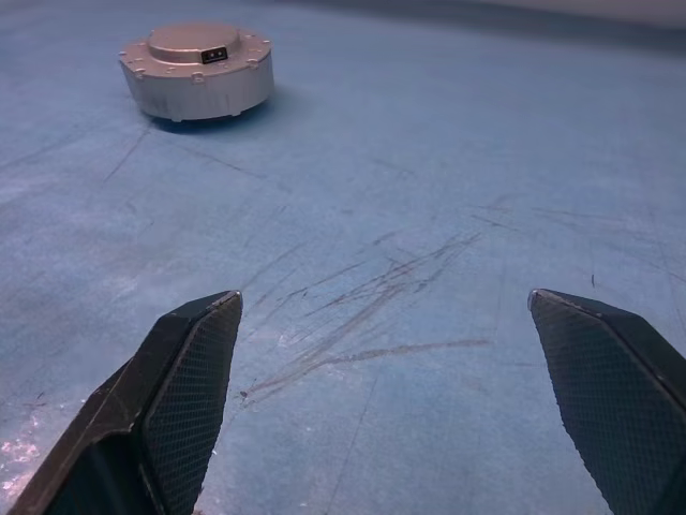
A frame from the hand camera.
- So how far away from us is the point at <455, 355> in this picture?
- 0.155 meters
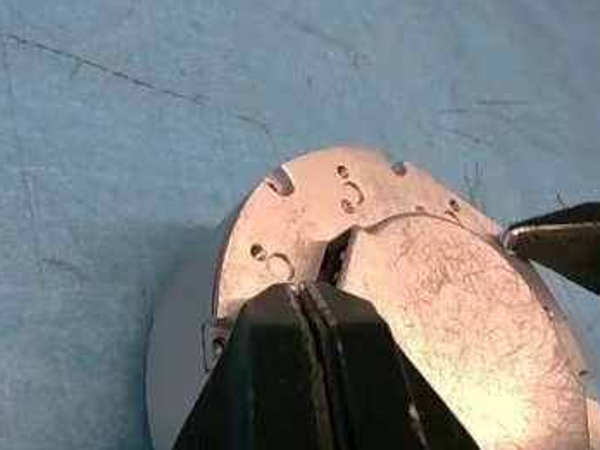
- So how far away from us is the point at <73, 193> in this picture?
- 0.142 meters
